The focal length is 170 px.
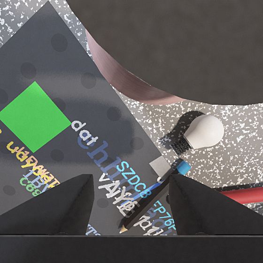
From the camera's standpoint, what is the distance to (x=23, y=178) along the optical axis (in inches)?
6.30

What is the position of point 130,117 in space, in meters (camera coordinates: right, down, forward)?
(-0.001, -0.012, 0.140)

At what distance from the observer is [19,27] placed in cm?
12.1

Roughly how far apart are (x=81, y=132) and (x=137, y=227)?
0.119 m

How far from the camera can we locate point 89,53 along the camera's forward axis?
126 millimetres

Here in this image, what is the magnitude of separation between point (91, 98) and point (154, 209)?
0.126 meters

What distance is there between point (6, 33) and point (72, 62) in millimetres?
51

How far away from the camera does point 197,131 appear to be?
123 mm

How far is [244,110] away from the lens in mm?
138

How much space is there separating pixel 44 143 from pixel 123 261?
0.142 meters

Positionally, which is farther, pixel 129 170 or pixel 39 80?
pixel 129 170

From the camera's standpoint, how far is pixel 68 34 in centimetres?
12.0

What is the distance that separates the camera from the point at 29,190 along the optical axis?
6.46 inches

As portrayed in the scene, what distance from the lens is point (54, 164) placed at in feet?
0.508

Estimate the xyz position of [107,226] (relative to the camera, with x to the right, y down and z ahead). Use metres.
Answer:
(-0.026, 0.102, 0.178)

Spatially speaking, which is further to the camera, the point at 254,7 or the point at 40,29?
the point at 40,29

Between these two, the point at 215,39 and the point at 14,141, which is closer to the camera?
the point at 215,39

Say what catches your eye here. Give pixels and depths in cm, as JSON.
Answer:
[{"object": "bulb", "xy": [199, 135], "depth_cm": 12.2}, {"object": "pencil", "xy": [154, 197], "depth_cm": 15.5}, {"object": "bottle", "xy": [177, 48], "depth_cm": 1.2}]
